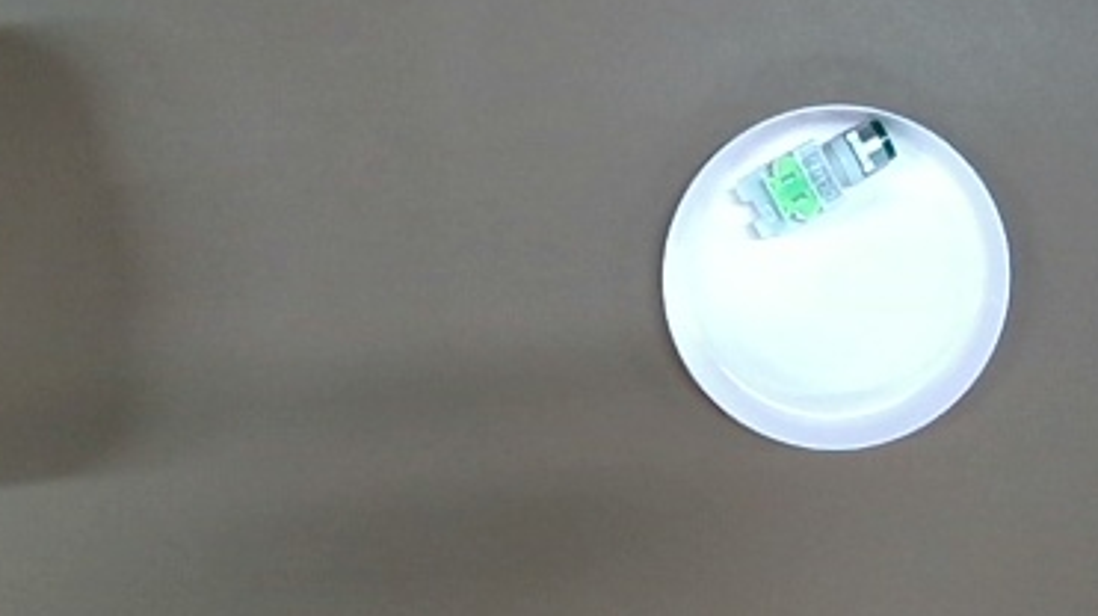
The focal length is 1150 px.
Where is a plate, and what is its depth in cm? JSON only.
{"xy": [833, 333], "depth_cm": 63.1}
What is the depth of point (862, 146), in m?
0.60
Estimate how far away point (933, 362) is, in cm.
62.8
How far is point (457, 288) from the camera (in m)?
0.64
